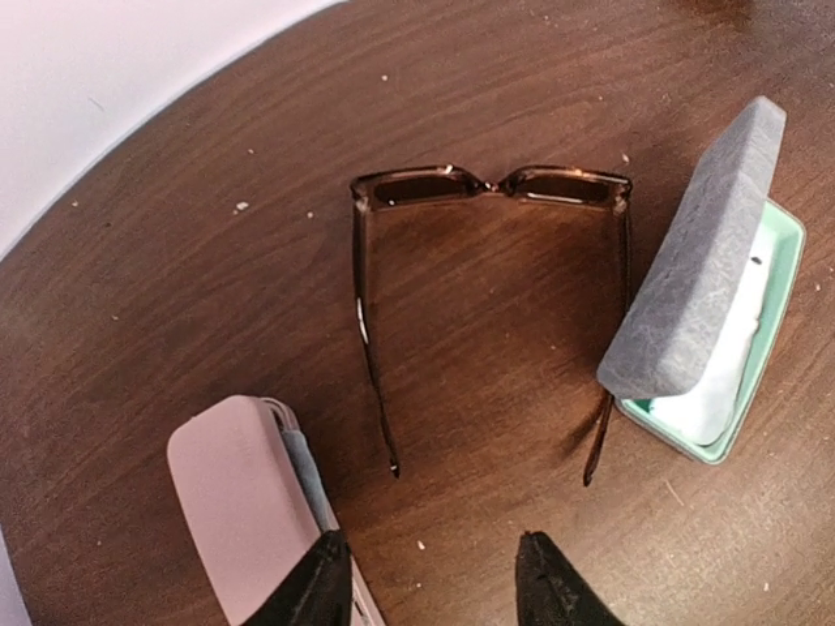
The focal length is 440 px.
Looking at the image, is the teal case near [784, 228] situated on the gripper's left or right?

Right

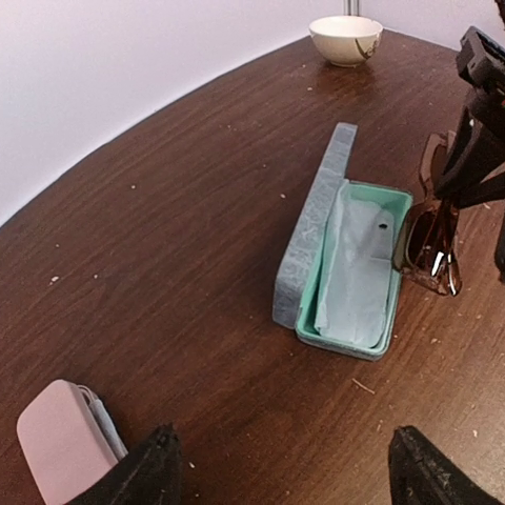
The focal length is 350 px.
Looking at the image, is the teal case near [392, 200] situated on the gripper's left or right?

Right

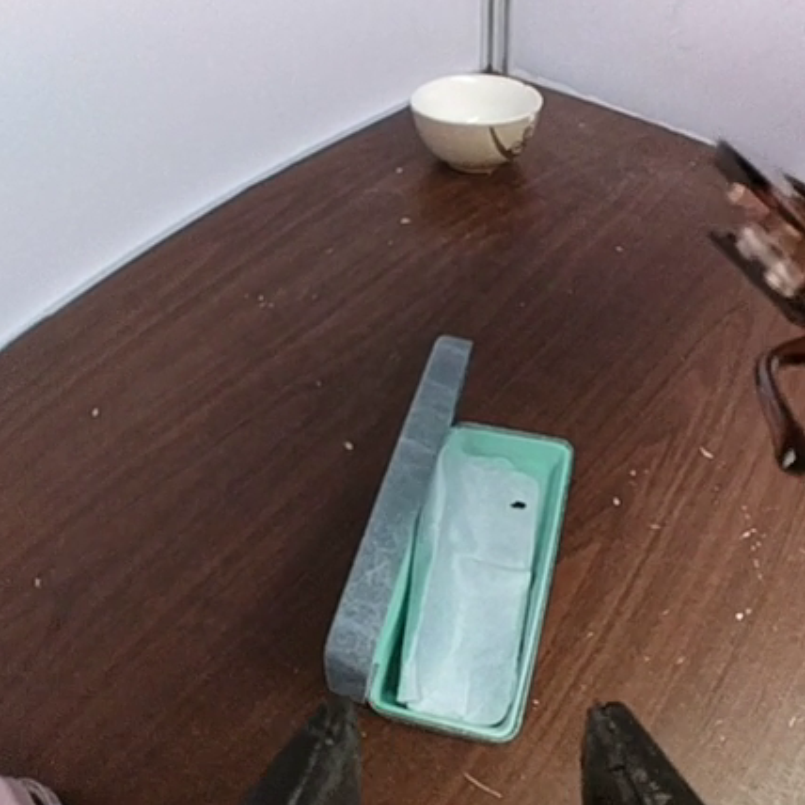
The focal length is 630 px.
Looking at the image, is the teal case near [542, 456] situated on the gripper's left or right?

Right

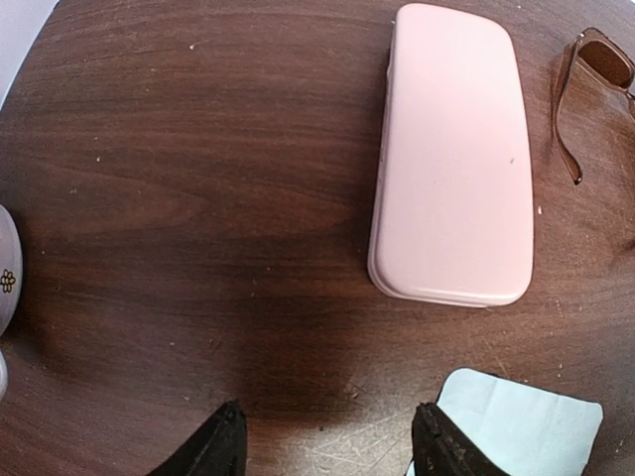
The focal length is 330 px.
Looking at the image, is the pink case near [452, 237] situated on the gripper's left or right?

Right

